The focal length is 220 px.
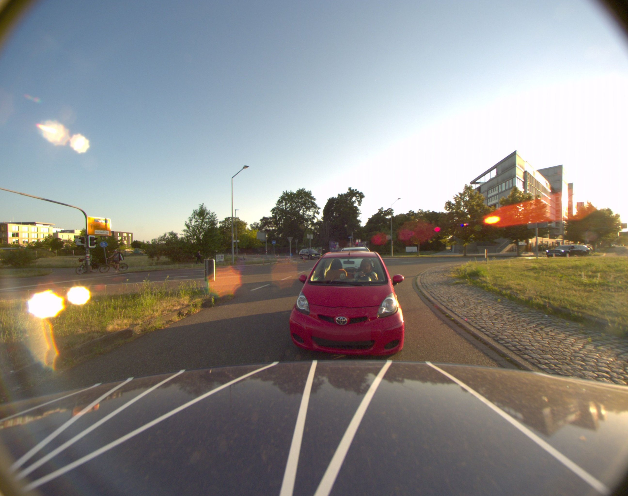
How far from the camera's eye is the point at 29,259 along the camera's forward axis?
2490cm

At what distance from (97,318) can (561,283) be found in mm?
13114

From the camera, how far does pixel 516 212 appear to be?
39.8 meters

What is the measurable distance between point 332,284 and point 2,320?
7352 millimetres

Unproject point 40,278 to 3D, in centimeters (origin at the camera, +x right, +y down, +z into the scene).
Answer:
(-2060, 213, 1653)

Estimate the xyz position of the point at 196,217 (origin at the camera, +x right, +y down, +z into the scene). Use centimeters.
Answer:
(-1550, -426, 2875)

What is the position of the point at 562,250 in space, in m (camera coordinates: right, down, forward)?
(32.42, 0.02, 28.88)

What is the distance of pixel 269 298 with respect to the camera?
24.6ft

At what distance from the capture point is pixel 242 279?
42.1ft

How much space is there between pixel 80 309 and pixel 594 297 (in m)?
13.2

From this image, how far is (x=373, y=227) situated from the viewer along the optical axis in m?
67.1

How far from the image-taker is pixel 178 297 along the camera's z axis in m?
6.96

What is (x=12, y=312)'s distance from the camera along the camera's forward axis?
546cm

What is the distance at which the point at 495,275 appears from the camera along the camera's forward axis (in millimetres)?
9714

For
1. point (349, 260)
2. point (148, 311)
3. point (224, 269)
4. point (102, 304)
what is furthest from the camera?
point (224, 269)

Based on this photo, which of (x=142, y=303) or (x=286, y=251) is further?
(x=286, y=251)

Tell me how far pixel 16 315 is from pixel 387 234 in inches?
2328

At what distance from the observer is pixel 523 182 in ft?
223

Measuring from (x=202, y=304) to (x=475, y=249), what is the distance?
72.3m

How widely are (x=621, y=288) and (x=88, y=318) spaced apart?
1417 cm

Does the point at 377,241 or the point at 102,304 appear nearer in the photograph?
the point at 102,304

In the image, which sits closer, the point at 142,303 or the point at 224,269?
the point at 142,303

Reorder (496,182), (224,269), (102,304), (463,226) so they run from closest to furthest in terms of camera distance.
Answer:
(102,304) < (224,269) < (463,226) < (496,182)
